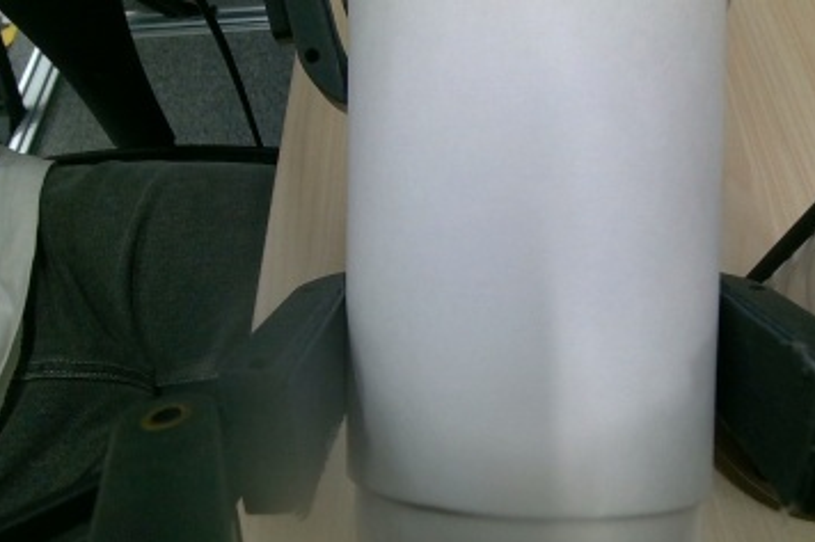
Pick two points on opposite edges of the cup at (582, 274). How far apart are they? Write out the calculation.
Actual size ≈ 5.9 cm
Edges: (346, 272), (717, 276)
Size in pixels = √((717 − 346)² + (276 − 272)²) = 371 px
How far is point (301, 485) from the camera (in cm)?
6.9
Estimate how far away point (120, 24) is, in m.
0.42
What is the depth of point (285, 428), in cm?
6.5
